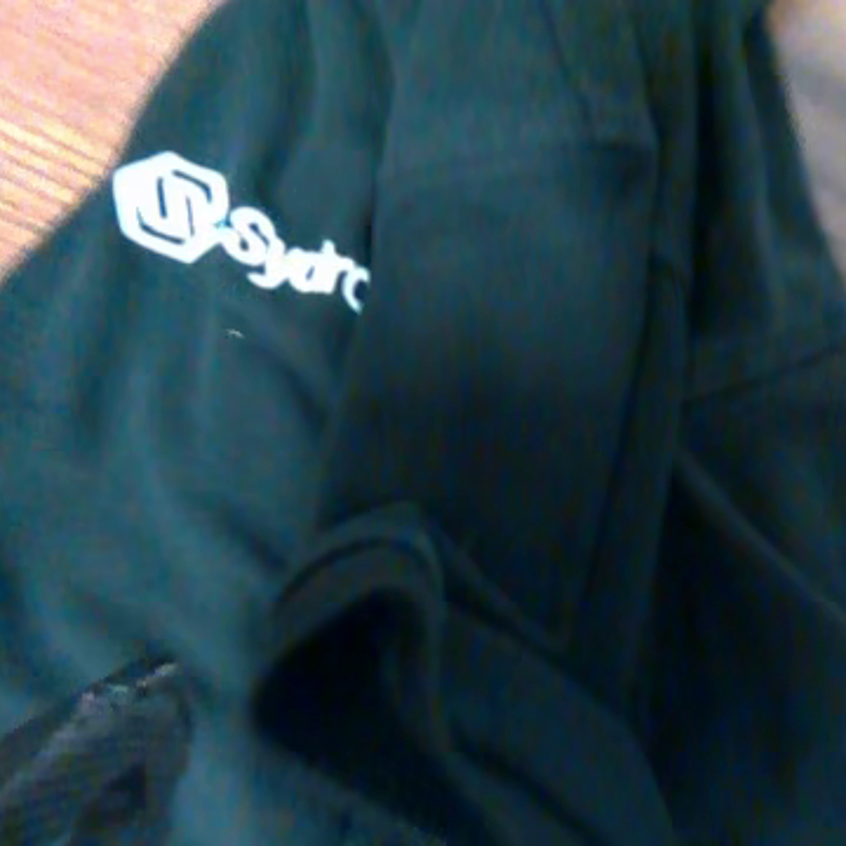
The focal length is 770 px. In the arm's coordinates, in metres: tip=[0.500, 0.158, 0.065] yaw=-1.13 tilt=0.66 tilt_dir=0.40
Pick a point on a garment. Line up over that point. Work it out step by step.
Garment: at (384, 433)
Spot straight below the gripper: (514, 661)
Error right in the image ≈ -0.026 m
Error up in the image ≈ 0.042 m
Image right, in the arm's axes = (cos(yaw), sin(yaw)) = (cos(-1.13), sin(-1.13)) = (0.427, -0.904)
Image up, in the arm's axes = (-sin(yaw), cos(yaw)) = (0.904, 0.427)
Move = error right * image right + error up * image up = -0.026 * (0.427, -0.904) + 0.042 * (0.904, 0.427) = (0.027, 0.041) m
Target = tip + move = (0.500, 0.158) + (0.027, 0.041) = (0.527, 0.199) m
Length of the move = sqrt(0.027^2 + 0.041^2) = 0.049 m
Lined up already (within 0.02 m)? 0.049 >= 0.02, so no
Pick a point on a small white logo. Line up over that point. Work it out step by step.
Small white logo: at (179, 222)
Spot straight below the gripper: (514, 661)
Error right in the image ≈ -0.072 m
Error up in the image ≈ 0.088 m
Image right, in the arm's axes = (cos(yaw), sin(yaw)) = (cos(-1.13), sin(-1.13)) = (0.427, -0.904)
Image up, in the arm's axes = (-sin(yaw), cos(yaw)) = (0.904, 0.427)
Move = error right * image right + error up * image up = -0.072 * (0.427, -0.904) + 0.088 * (0.904, 0.427) = (0.049, 0.103) m
Target = tip + move = (0.500, 0.158) + (0.049, 0.103) = (0.549, 0.261) m
Length of the move = sqrt(0.049^2 + 0.103^2) = 0.114 m
Lined up already (within 0.02 m)? 0.114 >= 0.02, so no
